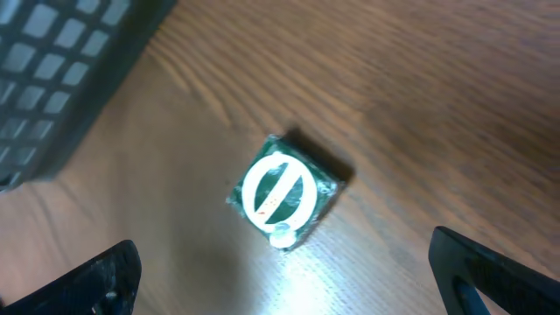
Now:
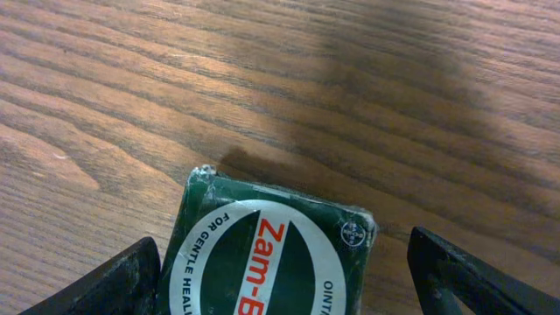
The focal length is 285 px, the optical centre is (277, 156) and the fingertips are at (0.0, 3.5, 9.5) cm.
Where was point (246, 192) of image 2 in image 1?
[287, 152]
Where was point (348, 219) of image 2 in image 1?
[325, 180]
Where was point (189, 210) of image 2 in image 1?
[261, 152]
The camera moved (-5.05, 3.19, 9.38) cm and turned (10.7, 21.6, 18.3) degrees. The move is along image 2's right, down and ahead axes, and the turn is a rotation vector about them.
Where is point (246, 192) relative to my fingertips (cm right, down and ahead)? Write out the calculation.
Match in image 1: (287, 152)
Lens distortion: small
With the camera's turn undone = (287, 152) rotated by (-10.7, -21.6, -18.3) degrees = (184, 222)
Parallax in x = 184 - 246 = -62 px
Pixels from centre = 184 - 277 = -93 px
Depth = (focal length · move right - pixels from centre · move ahead) / parallax = (285 · (-5.05) - (-93) · 9.38) / (-62) = (-1439.25 - (-872.34)) / (-62) = -566.91 / (-62) = 9.1 cm
Right of the camera = (x - centre x) · depth / focal length = (246 - 277) · 9.1 / 285 = -1.0 cm
Down from the camera = (y - centre y) · depth / focal length = (192 - 156) · 9.1 / 285 = 1.1 cm
Offset = (right, down, depth) - fingertips = (-1.0, 1.1, 9.1) - (0.0, 3.5, 9.5) = (-1.0, -2.4, -0.4) cm
Would closing now pinch that exact spot? no
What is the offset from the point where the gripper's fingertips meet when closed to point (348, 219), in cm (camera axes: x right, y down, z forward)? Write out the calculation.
Match in image 1: (325, 180)
Lens distortion: small
With the camera's turn undone = (325, 180) rotated by (-10.7, -21.6, -18.3) degrees = (232, 235)
Parallax in x = 232 - 348 = -116 px
Pixels from centre = 232 - 277 = -45 px
Depth = (focal length · move right - pixels from centre · move ahead) / parallax = (285 · (-5.05) - (-45) · 9.38) / (-116) = (-1439.25 - (-422.1)) / (-116) = -1017.15 / (-116) = 8.8 cm
Right of the camera = (x - centre x) · depth / focal length = (348 - 277) · 8.8 / 285 = 2.2 cm
Down from the camera = (y - centre y) · depth / focal length = (219 - 156) · 8.8 / 285 = 1.9 cm
Offset = (right, down, depth) - fingertips = (2.2, 1.9, 8.8) - (0.0, 3.5, 9.5) = (2.2, -1.6, -0.7) cm
Would closing now pinch that exact spot? maybe
